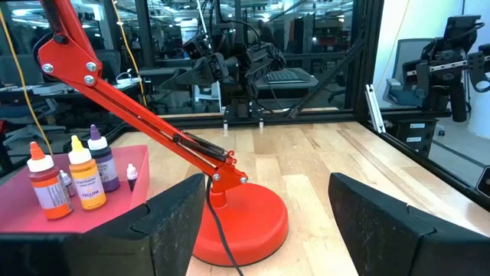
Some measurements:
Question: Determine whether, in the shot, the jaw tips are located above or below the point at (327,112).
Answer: below

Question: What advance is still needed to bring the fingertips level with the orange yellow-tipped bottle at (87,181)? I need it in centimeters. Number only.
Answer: 22.3

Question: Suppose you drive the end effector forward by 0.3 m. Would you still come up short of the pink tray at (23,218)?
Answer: no

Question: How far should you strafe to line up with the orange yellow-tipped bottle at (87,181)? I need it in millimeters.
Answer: 246 left

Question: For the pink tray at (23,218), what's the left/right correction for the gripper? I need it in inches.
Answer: 13.7 left

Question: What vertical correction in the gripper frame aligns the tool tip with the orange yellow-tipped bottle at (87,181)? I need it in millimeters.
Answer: 125 down

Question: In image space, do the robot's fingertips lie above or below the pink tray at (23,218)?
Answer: above

